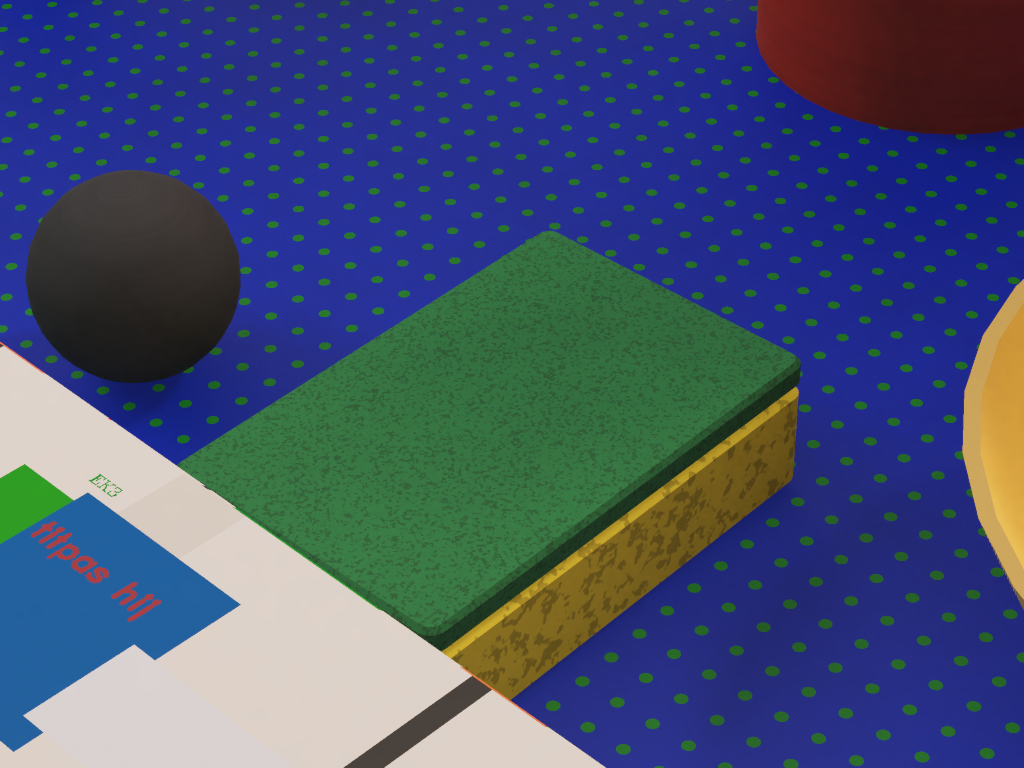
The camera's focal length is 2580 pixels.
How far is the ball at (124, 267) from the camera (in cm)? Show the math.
Real size ≈ 4.2 cm
Opposite edges: (57, 201), (208, 351)
Size in the image = √((208 − 57)² + (351 − 201)²) = 213 px
Depth = focal length × real size / size in the image = 2580 × 4.2 / 213 = 50.9 cm
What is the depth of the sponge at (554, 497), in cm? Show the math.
Real size ≈ 7.1 cm
Opposite edges: (412, 315), (635, 600)
Size in the image = √((635 − 412)² + (600 − 315)²) = 362 px
Depth = focal length × real size / size in the image = 2580 × 7.1 / 362 = 50.6 cm
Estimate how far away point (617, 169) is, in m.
0.590
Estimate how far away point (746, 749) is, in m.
0.448
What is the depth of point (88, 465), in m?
0.357
